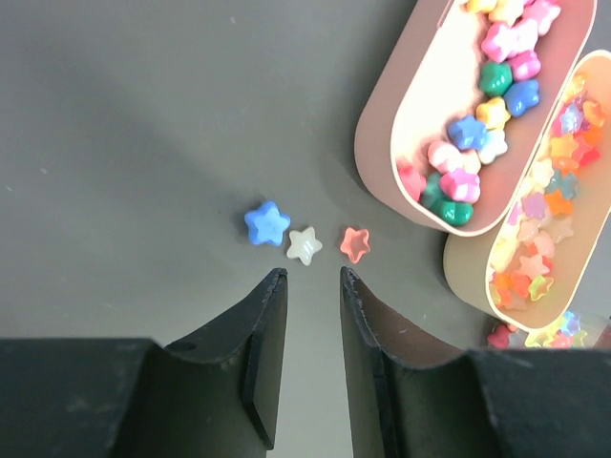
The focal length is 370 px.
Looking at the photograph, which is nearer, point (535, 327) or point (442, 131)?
point (442, 131)

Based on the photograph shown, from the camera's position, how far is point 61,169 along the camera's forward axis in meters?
0.16

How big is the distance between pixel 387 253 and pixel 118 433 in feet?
0.74

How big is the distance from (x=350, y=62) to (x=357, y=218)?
0.09 m

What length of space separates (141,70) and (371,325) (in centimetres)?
15.5

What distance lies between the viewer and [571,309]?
351mm

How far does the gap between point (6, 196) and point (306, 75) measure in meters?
0.15

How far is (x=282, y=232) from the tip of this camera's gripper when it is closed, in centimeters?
5.3

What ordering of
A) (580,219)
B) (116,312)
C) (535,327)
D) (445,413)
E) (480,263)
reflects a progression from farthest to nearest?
(580,219)
(535,327)
(480,263)
(116,312)
(445,413)

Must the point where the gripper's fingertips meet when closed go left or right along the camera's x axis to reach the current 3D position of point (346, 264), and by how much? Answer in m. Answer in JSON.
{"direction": "right", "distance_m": 0.021}

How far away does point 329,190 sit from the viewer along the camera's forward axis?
0.720 ft

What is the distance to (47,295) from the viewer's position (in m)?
0.17

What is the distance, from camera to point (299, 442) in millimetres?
239

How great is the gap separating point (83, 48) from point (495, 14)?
0.774 ft

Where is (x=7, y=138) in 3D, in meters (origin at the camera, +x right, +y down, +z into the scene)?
(-0.125, -0.037, 0.152)

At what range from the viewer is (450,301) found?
27.7cm

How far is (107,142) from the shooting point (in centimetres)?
16.8

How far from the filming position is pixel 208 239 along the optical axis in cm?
19.4

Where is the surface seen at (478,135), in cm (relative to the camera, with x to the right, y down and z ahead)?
(10.6, -5.9, 23.3)

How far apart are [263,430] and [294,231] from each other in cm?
13.5

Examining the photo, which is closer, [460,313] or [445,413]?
[445,413]

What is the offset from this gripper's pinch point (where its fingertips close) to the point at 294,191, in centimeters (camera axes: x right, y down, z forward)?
(-1.0, -4.1, 6.1)

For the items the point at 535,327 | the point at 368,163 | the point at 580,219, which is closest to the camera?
the point at 368,163

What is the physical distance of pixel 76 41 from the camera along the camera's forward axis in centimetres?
15.7

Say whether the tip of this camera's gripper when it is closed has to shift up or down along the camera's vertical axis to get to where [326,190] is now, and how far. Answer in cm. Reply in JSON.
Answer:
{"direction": "up", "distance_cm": 4.2}

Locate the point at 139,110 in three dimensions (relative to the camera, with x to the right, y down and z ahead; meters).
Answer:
(-0.079, -0.055, 0.171)

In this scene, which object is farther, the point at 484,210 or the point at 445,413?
the point at 484,210
